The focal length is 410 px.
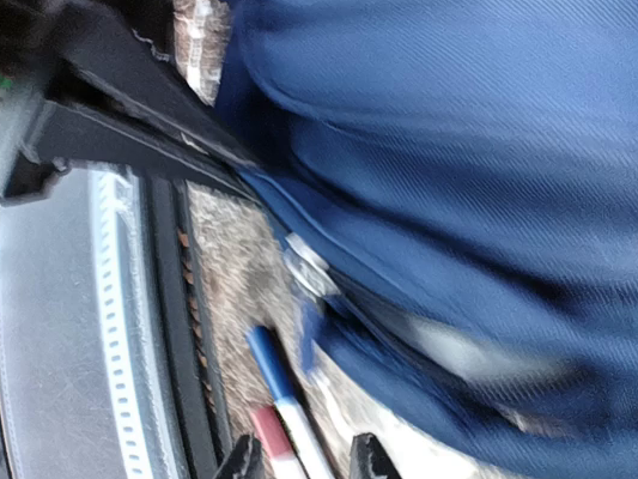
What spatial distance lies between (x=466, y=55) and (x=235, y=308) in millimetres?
174

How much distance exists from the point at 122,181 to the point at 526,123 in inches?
11.48

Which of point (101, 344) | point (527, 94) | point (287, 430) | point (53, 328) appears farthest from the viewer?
point (53, 328)

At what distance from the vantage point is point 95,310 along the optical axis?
0.973 feet

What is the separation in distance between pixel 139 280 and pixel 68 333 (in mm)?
136

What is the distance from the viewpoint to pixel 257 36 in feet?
0.417

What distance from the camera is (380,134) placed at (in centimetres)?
10.4

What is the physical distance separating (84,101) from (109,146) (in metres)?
0.017

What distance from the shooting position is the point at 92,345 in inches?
11.54

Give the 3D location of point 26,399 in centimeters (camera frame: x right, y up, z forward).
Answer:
(-35.7, -19.6, 38.8)

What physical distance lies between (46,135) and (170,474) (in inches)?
8.86

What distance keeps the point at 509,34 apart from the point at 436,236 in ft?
0.167

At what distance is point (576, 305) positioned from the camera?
0.074 meters

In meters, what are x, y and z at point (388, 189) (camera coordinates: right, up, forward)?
(0.018, 0.013, 0.106)

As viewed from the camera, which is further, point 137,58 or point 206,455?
point 206,455

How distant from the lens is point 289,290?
0.650ft

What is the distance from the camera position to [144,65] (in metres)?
0.104

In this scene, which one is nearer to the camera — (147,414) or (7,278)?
(147,414)

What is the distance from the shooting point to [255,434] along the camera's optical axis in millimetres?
198

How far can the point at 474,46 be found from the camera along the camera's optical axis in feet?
0.269

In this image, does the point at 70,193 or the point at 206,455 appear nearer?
the point at 206,455

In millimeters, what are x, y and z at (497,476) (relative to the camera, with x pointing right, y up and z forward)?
(72, -93, 134)

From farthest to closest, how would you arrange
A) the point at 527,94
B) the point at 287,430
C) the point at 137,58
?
the point at 287,430 → the point at 137,58 → the point at 527,94
